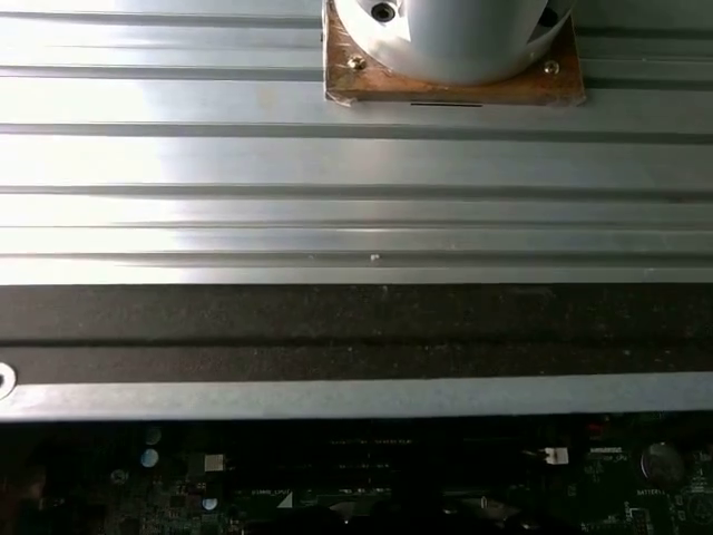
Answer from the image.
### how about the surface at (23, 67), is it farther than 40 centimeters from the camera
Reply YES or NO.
NO.

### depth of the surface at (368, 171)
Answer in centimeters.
It's roughly 25.9 centimeters from the lens.

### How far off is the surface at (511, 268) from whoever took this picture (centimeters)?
Depth: 25.1 centimeters.

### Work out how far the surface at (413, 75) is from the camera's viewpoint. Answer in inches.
10.3 inches from the camera.

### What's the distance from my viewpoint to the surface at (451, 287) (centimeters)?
The camera is 6.3 centimeters from the surface at (451, 287).

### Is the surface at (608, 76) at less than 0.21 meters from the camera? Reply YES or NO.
NO.

